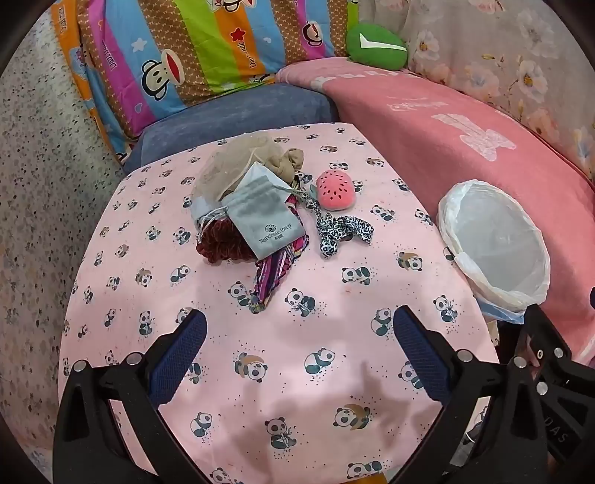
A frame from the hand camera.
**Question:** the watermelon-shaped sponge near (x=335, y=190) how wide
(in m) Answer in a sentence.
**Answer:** The real-world width of the watermelon-shaped sponge near (x=335, y=190) is close to 0.055 m.

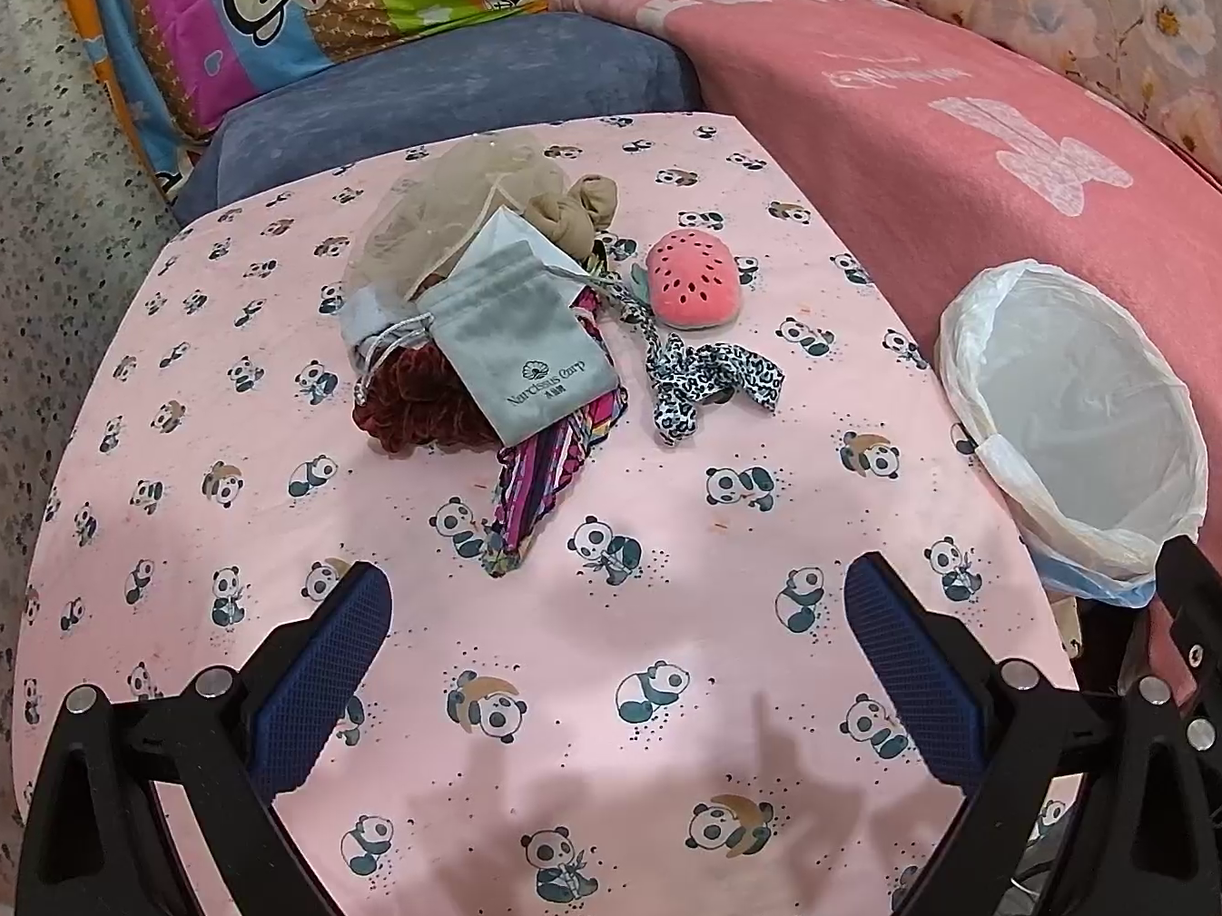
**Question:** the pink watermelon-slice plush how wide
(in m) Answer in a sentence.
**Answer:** The real-world width of the pink watermelon-slice plush is close to 0.055 m.

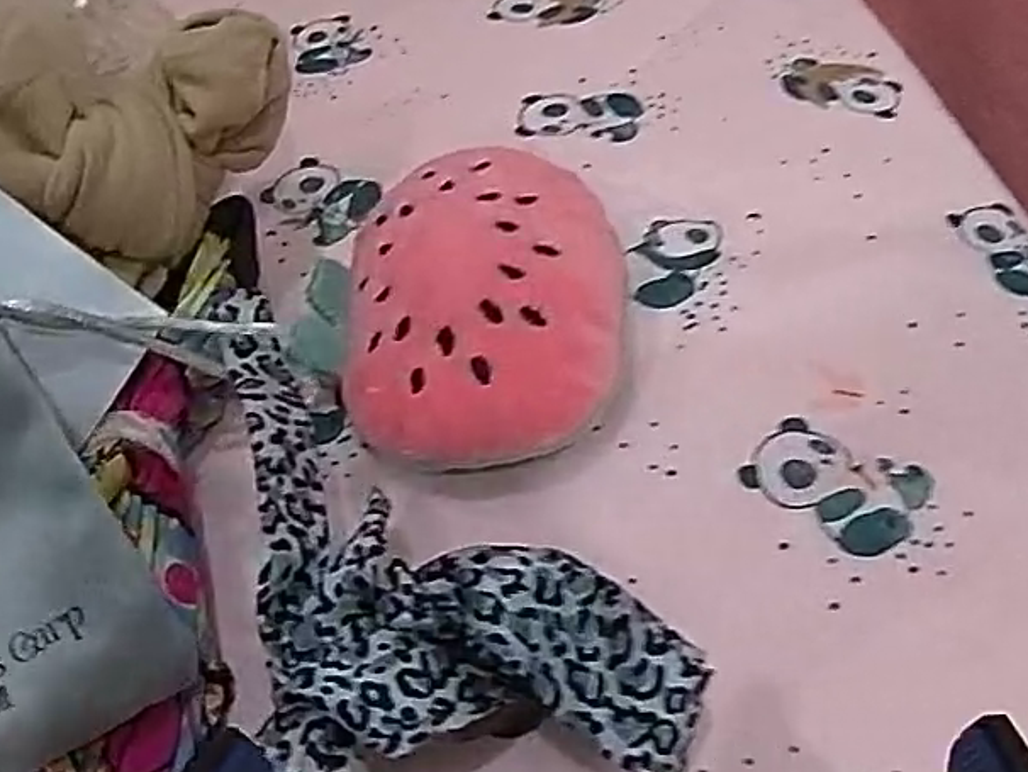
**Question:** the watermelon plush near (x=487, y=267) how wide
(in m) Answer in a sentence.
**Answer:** The real-world width of the watermelon plush near (x=487, y=267) is close to 0.053 m.

